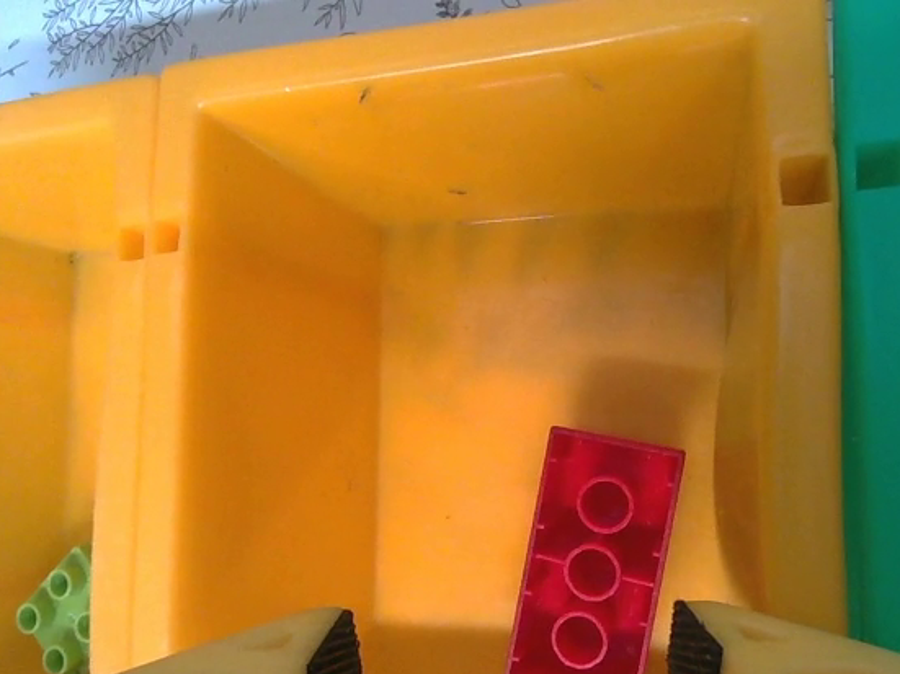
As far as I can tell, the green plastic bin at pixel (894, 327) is 3 in from the camera.
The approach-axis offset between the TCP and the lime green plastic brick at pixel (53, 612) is 3 in.
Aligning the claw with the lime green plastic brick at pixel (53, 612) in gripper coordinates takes 5 in left and 3 in down.
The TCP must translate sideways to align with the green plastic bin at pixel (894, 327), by 2 in right.
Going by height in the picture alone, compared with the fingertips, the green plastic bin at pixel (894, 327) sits higher.
